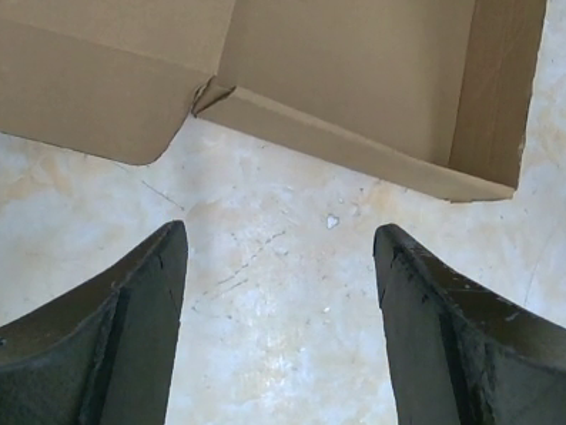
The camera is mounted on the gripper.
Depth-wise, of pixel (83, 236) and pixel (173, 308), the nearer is pixel (173, 308).
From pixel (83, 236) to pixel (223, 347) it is ten centimetres.
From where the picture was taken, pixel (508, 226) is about forty centimetres away.
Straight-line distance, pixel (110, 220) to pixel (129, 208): one centimetre.
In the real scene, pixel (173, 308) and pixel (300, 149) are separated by twenty centimetres, point to point.
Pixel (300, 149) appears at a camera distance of thirty-two centimetres.
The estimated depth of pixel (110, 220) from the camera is twenty-nine centimetres.
